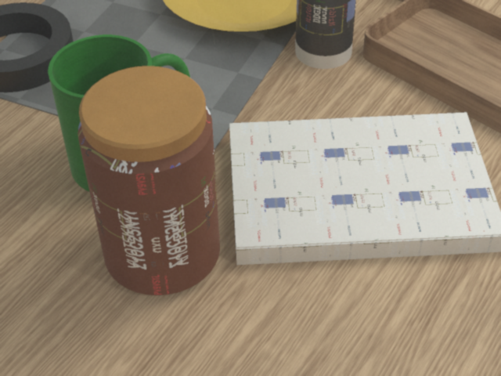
Along the camera's viewing axis, the point at [488, 66] is 32 inches out.
Along the camera's viewing axis, the point at [283, 333] is 24 inches out.
Along the camera's viewing axis, the book at [361, 189] is 27 inches out.
Along the camera's viewing axis, the jar at [152, 178] is 22 inches out.
Along the camera's viewing axis, the point at [48, 49] is 32 inches out.
